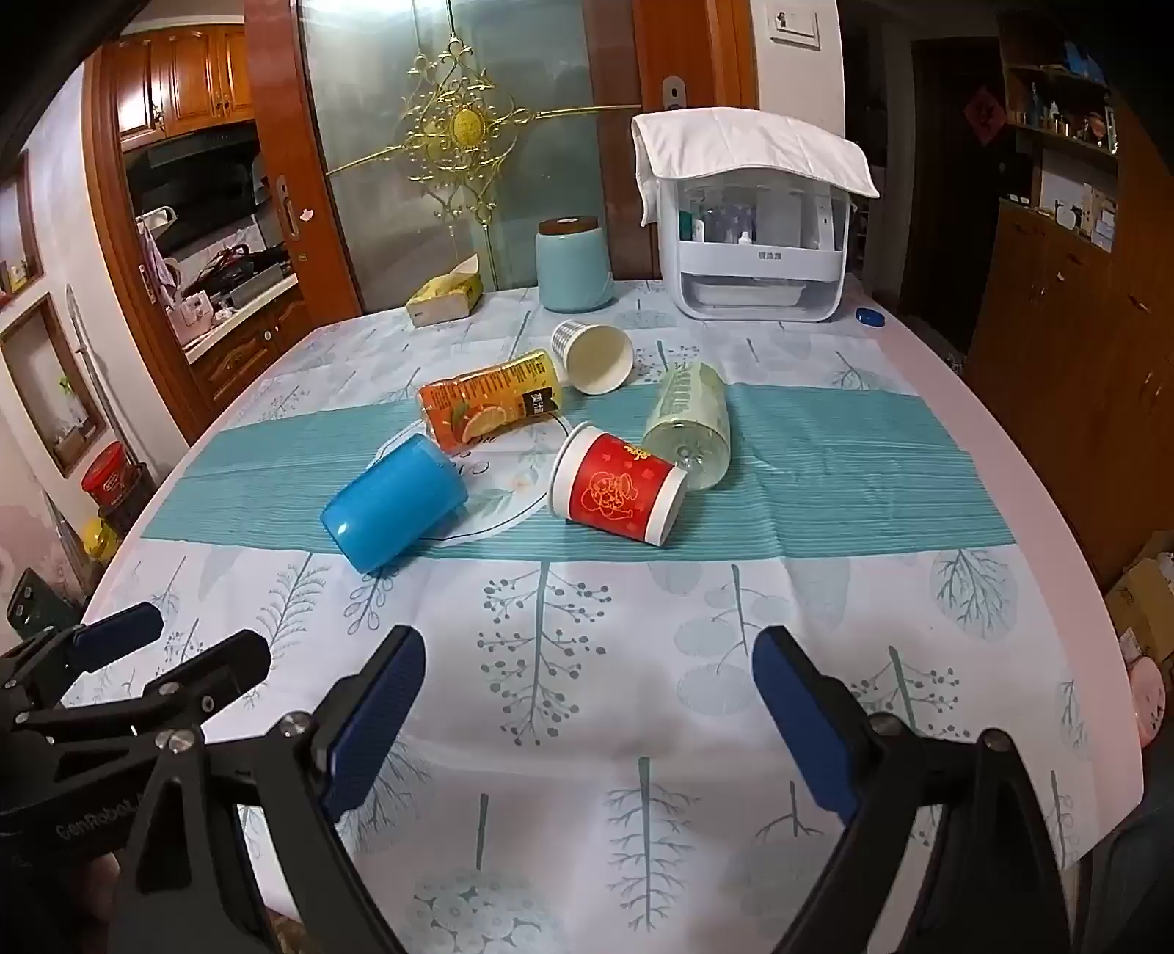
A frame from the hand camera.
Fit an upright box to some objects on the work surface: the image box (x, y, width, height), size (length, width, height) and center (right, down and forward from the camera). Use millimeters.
1. red paper cup: [548, 423, 139, 123], [78, 45, 64], [21, 16, 288] mm

